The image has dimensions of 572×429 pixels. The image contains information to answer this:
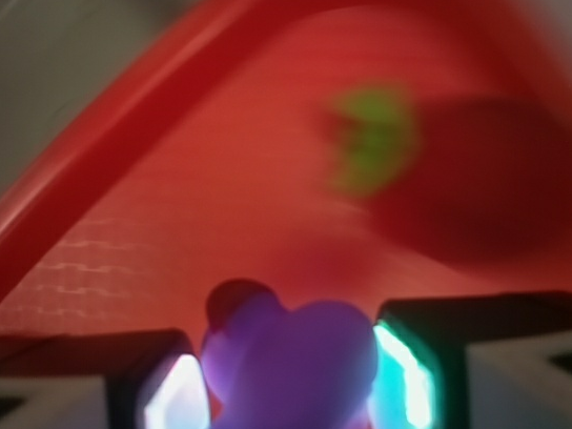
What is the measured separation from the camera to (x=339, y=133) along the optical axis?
0.115m

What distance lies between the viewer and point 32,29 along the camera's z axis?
18.4 cm

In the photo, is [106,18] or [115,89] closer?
[115,89]

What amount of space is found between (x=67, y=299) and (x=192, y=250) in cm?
4.9

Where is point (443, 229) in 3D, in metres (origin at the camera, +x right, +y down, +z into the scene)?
(0.052, 0.005, 0.115)

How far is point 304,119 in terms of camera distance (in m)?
0.116

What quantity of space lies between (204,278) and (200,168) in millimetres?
37

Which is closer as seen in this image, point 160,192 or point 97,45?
point 160,192

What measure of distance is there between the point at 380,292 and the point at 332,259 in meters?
0.020

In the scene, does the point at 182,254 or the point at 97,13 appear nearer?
the point at 182,254

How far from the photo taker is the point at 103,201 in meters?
0.117

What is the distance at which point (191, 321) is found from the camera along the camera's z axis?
116 mm

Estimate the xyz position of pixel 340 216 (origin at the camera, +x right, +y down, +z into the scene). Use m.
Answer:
(0.018, 0.000, 0.116)

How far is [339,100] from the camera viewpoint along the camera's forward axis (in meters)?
0.115

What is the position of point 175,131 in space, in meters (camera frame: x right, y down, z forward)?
(-0.037, -0.028, 0.116)

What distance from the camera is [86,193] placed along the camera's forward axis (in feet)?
0.373

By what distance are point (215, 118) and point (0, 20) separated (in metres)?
0.176

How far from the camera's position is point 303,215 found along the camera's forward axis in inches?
4.56

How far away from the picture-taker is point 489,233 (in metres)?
0.114

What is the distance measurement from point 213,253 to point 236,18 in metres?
0.075

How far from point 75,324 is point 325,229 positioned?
9.4cm
